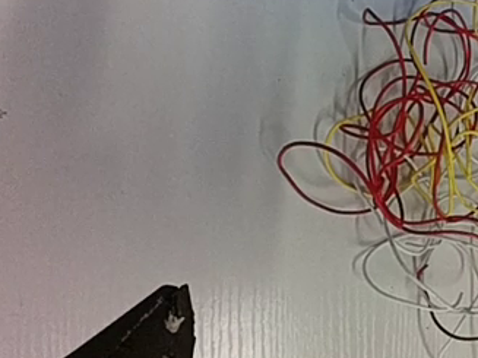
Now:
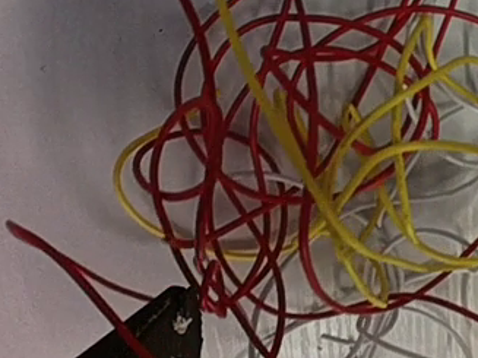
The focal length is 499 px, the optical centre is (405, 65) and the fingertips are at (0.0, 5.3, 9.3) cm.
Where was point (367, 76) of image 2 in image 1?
[436, 113]
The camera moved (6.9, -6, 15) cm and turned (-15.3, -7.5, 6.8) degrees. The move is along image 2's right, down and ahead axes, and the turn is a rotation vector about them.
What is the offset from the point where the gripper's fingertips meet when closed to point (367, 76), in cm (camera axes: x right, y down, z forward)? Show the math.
Same point in image 1: (436, 113)
Lens distortion: small
Without the rotation = (436, 113) rotated by (15.3, 7.5, -6.8) degrees = (501, -30)
Parallax in x = 501 − 367 = 134 px
Pixels from centre = 501 − 405 = 96 px
Depth = (focal length × move right − pixels from centre × move ahead) / parallax = (499 × 6.9 − 96 × 15) / 134 = (3443.1 − 1440) / 134 = 2003.1 / 134 = 14.9 cm
Right of the camera = (x − centre x) × depth / focal length = (367 − 405) × 14.9 / 499 = -1.1 cm
Down from the camera = (y − centre y) × depth / focal length = (76 − 65) × 14.9 / 499 = 0.3 cm
From the fingertips = (right, down, depth) − fingertips = (-1.1, 0.3, 14.9) − (0.0, 5.3, 9.3) = (-1.1, -5.0, 5.6) cm
If I closed now, would that point be between the fingertips? no
